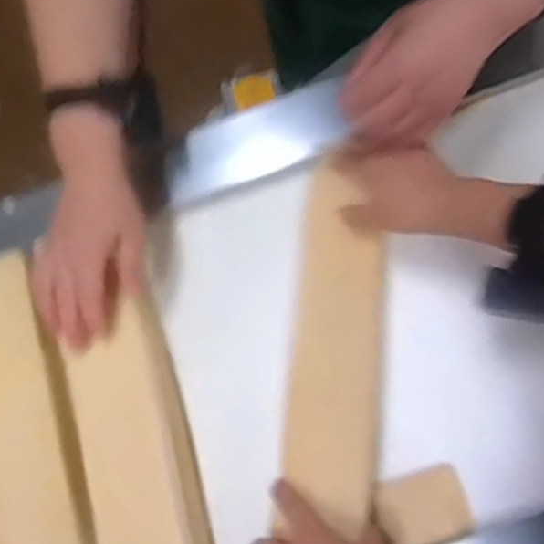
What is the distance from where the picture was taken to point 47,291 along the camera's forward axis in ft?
1.95

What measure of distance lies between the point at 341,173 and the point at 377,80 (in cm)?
13.9

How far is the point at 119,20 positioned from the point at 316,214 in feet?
0.80

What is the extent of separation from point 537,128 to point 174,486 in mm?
495

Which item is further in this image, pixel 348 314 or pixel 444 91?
pixel 348 314

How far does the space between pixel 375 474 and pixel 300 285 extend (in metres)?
0.18

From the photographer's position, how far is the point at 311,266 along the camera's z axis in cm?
60.8

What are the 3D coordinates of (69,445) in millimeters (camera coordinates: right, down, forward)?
(-176, 151, 605)

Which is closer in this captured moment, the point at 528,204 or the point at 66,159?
the point at 528,204

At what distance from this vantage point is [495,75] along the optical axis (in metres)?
0.65

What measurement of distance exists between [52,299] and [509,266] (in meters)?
0.39

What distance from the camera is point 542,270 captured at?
45.6 centimetres

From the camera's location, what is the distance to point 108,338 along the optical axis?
0.62 m

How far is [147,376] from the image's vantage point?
0.62 meters

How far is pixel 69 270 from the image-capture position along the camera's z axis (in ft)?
1.93

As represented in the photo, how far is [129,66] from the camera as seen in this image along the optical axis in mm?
602

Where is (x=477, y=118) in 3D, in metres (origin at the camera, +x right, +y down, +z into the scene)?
(0.214, -0.160, 0.659)

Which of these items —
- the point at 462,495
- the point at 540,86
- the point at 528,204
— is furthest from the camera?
the point at 540,86

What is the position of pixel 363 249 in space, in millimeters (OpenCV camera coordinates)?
(84, -21, 594)

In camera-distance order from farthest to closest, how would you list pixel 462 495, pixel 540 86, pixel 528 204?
pixel 540 86, pixel 462 495, pixel 528 204

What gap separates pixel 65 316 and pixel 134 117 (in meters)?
0.20

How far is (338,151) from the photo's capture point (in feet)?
1.99
